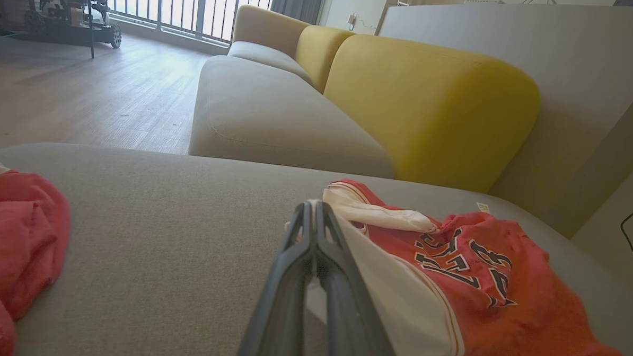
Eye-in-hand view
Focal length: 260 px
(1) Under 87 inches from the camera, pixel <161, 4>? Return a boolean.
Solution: False
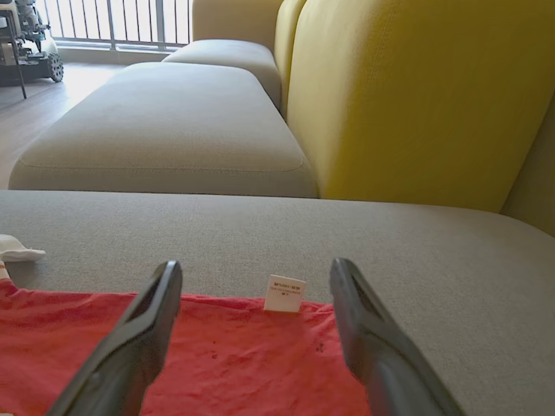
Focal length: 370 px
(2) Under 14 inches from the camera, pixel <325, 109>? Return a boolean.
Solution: False
